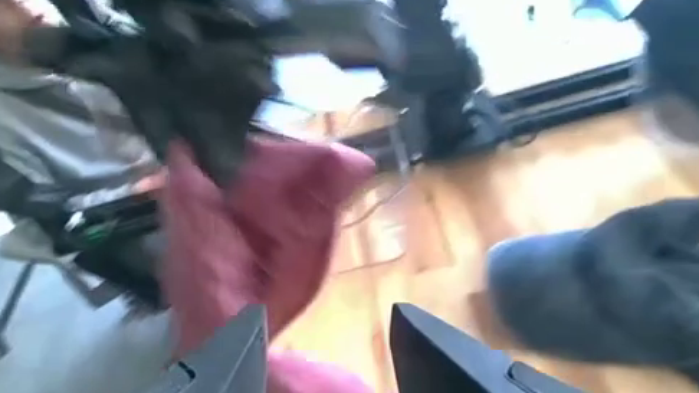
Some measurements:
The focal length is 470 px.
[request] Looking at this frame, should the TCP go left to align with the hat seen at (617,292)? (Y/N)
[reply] N
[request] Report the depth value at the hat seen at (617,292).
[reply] 14.7 inches
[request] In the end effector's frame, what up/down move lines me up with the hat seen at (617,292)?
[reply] down: 4.5 inches
